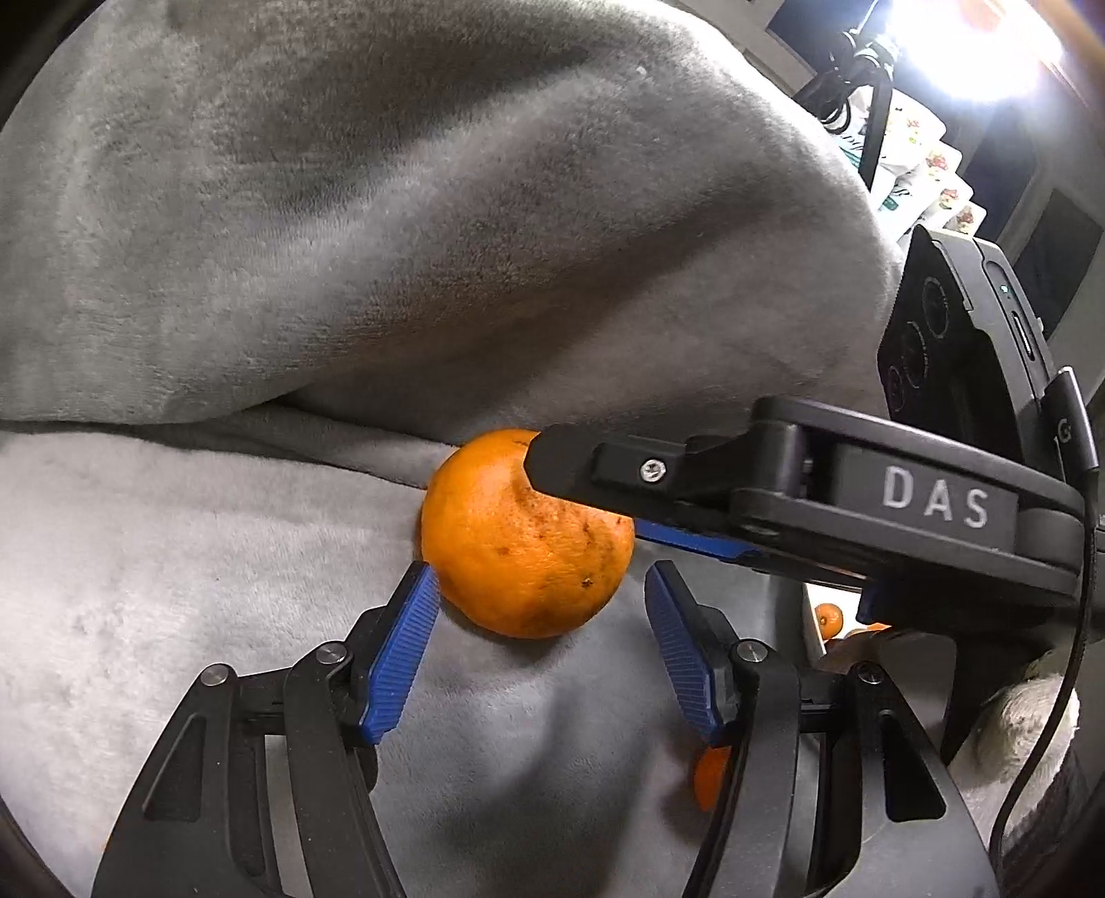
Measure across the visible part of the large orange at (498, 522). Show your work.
Actual size ≈ 6.6 cm
Opposite edges: (439, 469), (596, 611)
Size in the image = √((596 - 439)² + (611 - 469)²) = 212 px
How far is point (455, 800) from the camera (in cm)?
9.8
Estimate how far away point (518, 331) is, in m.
0.142
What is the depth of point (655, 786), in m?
0.123
